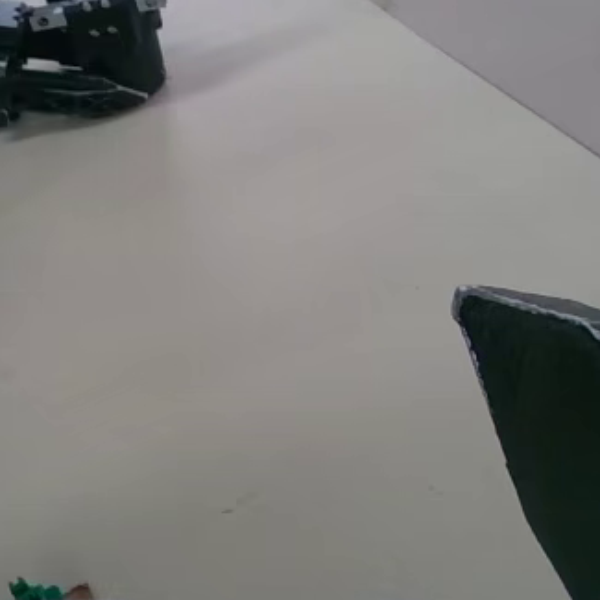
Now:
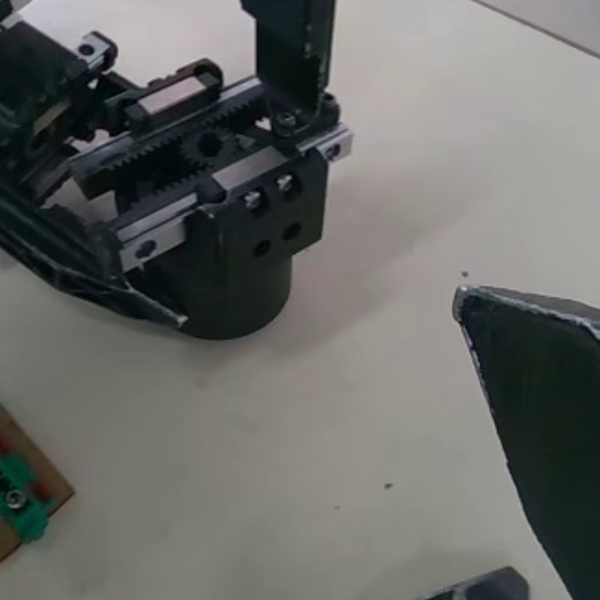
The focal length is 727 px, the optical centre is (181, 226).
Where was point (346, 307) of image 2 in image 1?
[461, 574]
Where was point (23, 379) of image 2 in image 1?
[116, 571]
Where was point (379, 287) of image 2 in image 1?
[504, 558]
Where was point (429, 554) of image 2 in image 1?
out of view
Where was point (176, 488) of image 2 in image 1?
out of view
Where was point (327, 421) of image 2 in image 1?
out of view
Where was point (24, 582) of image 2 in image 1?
out of view
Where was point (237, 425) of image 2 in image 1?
out of view
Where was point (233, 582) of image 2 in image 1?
out of view
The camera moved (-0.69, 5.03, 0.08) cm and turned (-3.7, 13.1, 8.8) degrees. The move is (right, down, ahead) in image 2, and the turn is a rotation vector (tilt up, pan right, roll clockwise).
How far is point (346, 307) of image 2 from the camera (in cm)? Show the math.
Same point in image 1: (461, 574)
Lens distortion: small
Corrected for the turn = (461, 574) rotated by (3.7, -13.1, -8.8) degrees = (320, 468)
Parallax in y = 468 − 307 = 161 px
Pixels from centre = 468 − 226 = 242 px
Depth = (focal length × move down − pixels from centre × move ahead) ÷ parallax = (727 × 5.03 − 242 × 0.08) ÷ 161 = (3656.81 − 19.36) ÷ 161 = 3637.45 ÷ 161 = 22.6 cm
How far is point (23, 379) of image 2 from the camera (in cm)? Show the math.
Same point in image 1: (116, 571)
Lens distortion: small
Corrected for the turn = (116, 571) rotated by (3.7, -13.1, -8.8) degrees = (-1, 546)
Parallax in y = 546 − 379 = 167 px
Pixels from centre = 546 − 226 = 320 px
Depth = (focal length × move down − pixels from centre × move ahead) ÷ parallax = (727 × 5.03 − 320 × 0.08) ÷ 167 = (3656.81 − 25.6) ÷ 167 = 3631.21 ÷ 167 = 21.7 cm
